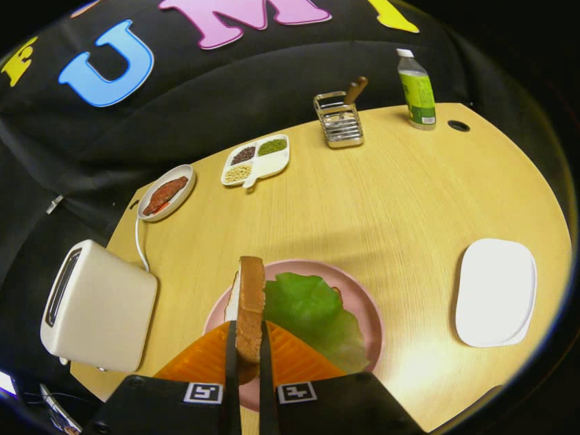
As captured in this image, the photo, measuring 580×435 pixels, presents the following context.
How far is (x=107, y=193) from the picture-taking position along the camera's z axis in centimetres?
72.5

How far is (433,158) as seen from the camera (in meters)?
0.321

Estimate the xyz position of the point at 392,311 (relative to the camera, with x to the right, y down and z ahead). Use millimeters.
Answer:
(112, 107, 199)

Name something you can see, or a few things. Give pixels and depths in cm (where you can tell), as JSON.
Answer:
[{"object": "pink plate", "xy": [364, 309], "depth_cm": 20.2}, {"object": "white tray", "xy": [496, 291]}, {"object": "leafy greens", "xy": [318, 316]}, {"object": "green-labelled bottle", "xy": [417, 90]}, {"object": "wire rack", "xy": [339, 121]}, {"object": "white toaster", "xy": [101, 316], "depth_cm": 19.8}]

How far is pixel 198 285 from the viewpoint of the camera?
0.308m

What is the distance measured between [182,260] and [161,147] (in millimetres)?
486

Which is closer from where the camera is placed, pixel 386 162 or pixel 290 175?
pixel 386 162

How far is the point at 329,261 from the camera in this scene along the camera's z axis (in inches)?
10.52

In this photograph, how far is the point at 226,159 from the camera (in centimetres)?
57.1

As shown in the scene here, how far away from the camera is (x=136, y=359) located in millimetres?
218

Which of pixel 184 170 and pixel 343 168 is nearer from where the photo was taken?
pixel 343 168

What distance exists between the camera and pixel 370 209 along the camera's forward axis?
0.299m

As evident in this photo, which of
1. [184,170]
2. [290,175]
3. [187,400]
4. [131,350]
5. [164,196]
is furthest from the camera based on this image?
[184,170]

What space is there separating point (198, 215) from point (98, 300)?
0.897 feet

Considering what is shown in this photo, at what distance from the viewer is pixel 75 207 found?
68.2 cm

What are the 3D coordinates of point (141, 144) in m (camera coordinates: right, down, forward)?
(-0.468, -0.292, 0.585)

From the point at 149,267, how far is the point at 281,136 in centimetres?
44.1

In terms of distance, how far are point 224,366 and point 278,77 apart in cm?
62.9
